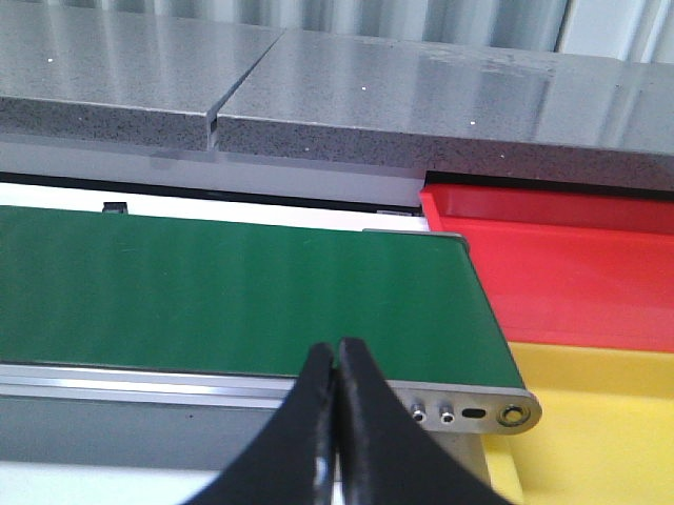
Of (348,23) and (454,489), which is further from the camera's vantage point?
(348,23)

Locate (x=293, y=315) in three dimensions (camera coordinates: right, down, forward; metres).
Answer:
(-0.023, 0.042, 0.290)

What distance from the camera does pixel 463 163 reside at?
20.43 inches

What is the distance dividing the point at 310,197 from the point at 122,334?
323mm

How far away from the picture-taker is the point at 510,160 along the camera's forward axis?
0.52 m

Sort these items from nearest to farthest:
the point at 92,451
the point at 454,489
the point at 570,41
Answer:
the point at 454,489 → the point at 92,451 → the point at 570,41

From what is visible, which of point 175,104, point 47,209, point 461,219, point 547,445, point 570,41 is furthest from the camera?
point 570,41

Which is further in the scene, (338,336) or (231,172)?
(231,172)

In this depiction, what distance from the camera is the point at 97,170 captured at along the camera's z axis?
55.3 centimetres

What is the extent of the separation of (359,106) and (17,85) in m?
0.35

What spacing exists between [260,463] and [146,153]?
0.52 m

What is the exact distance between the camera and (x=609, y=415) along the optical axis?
0.33m

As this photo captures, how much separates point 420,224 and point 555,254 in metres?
0.13

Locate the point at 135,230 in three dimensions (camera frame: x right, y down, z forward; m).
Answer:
(-0.135, -0.006, 0.354)

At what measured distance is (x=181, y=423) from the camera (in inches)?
10.28

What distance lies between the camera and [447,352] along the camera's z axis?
27.2 cm

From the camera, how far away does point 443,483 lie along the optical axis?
0.06m

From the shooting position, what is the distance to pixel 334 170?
1.788 feet

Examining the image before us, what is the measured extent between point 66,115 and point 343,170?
0.28m

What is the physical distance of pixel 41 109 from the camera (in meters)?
0.51

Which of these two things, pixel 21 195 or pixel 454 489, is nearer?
pixel 454 489

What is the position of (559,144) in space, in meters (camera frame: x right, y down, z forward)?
(0.219, -0.093, 0.507)

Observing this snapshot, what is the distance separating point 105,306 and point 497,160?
0.39 meters
